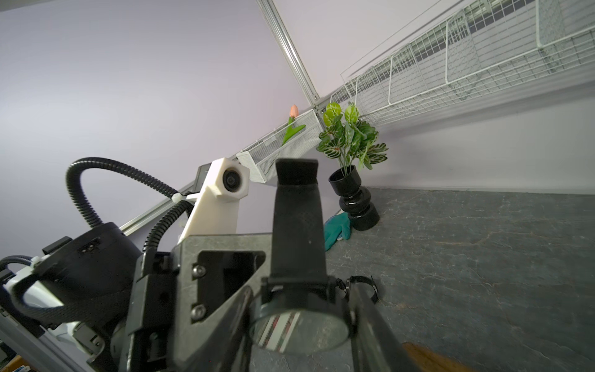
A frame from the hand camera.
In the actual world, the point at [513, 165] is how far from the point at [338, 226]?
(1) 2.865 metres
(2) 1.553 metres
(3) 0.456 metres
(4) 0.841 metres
(3) 0.456 metres
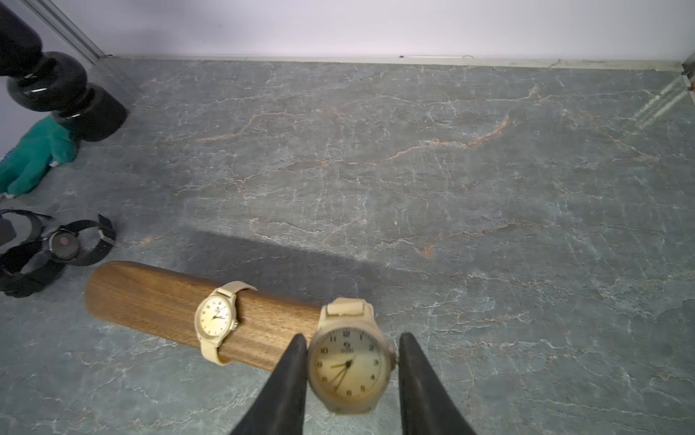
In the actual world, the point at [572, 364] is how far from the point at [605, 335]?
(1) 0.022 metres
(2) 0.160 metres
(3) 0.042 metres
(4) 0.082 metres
(3) 0.042 metres
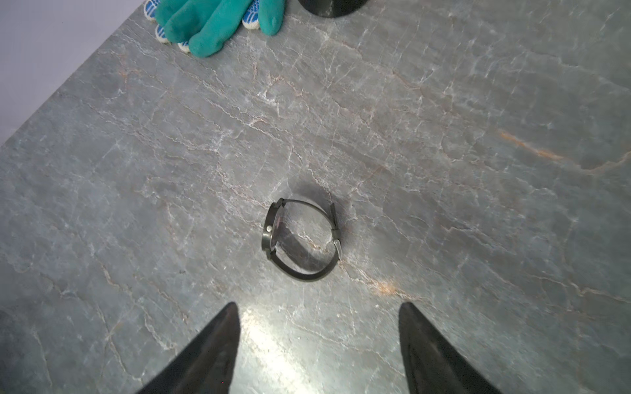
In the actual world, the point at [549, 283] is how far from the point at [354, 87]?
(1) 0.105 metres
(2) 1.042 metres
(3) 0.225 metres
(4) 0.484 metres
(3) 0.225 metres
